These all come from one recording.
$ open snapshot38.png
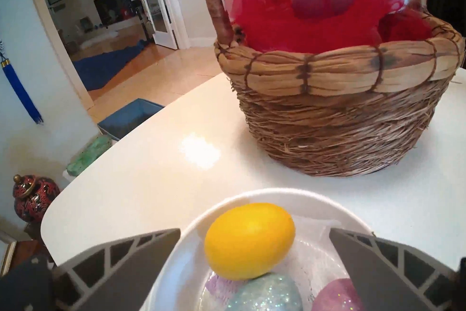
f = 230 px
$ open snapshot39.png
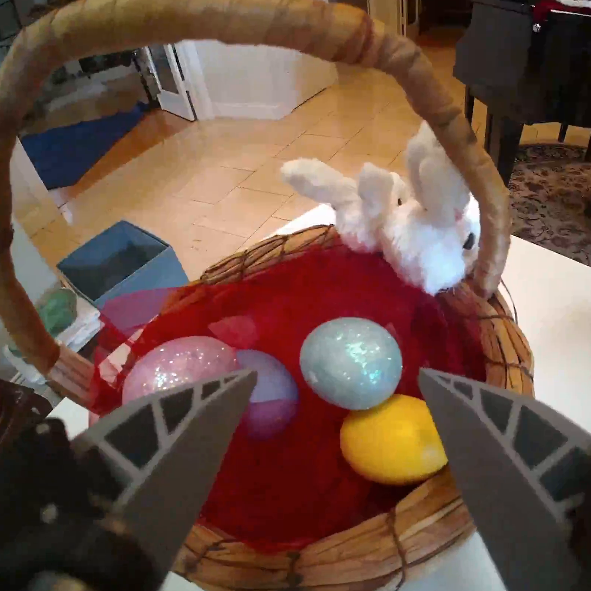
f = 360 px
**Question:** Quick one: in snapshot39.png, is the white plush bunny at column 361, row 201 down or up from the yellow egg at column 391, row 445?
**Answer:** up

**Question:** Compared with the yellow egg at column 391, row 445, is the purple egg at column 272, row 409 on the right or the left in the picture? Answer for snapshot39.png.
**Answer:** left

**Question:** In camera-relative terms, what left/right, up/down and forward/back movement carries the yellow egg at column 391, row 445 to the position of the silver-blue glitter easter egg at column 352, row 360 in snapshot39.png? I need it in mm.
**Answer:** 16 mm left, 36 mm up and 1 mm back

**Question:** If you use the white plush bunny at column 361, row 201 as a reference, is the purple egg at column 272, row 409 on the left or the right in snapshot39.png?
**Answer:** left

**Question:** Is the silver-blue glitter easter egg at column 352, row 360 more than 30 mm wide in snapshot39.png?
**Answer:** yes

